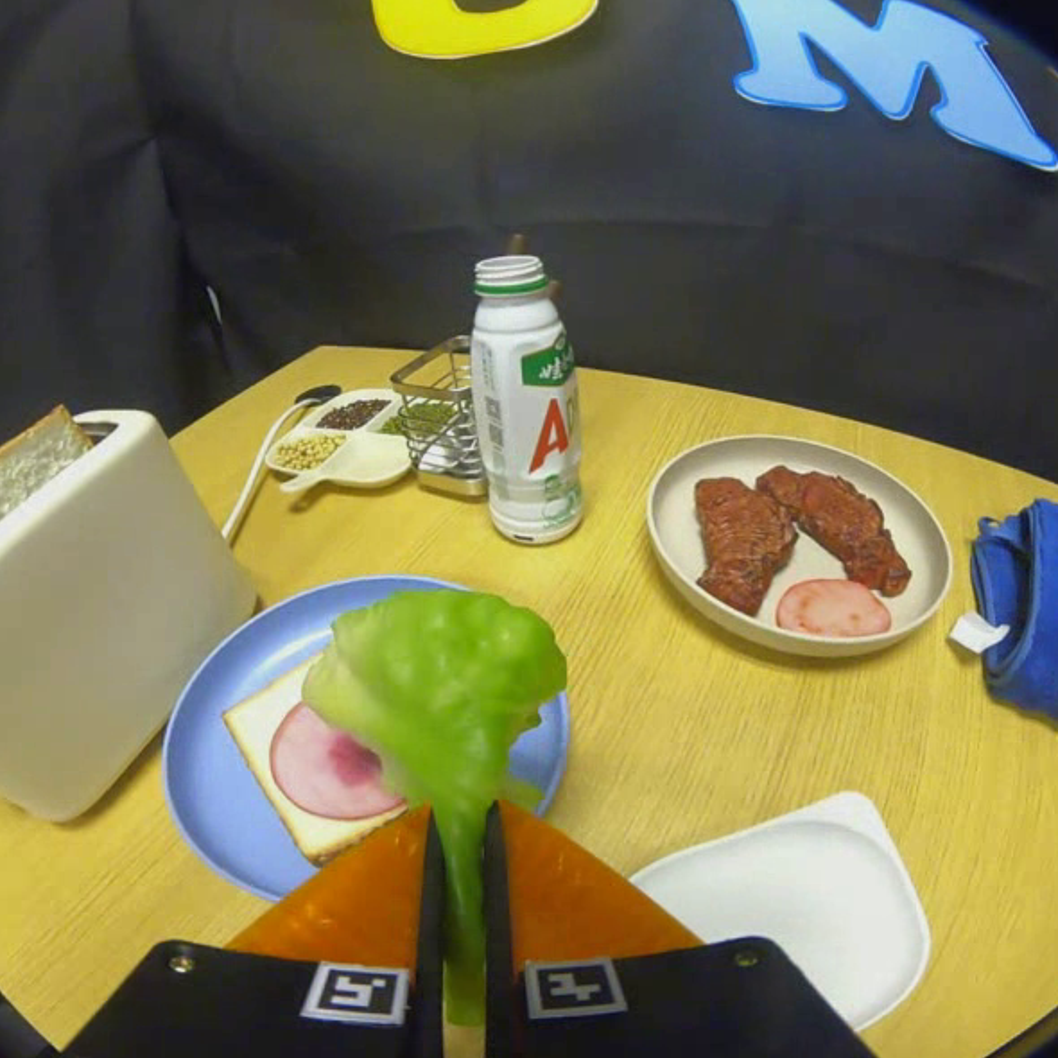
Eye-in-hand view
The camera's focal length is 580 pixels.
Starting your eye at the leafy greens @ [436, 689] in the image and moving it to the cream toaster @ [58, 617], does your gaze move left or right? -> Left
Leave the leftmost of the two items and take the other. Which one gets taken, the leafy greens @ [436, 689] or the cream toaster @ [58, 617]? -> The leafy greens
Would you need to add to the blue plate @ [237, 682]'s x-coordinate to reach the centre's x? -> Yes
If this photo were cut into a left photo and a right photo, which one, right or left, would the white tray @ [800, 897] mostly fit into? -> Right
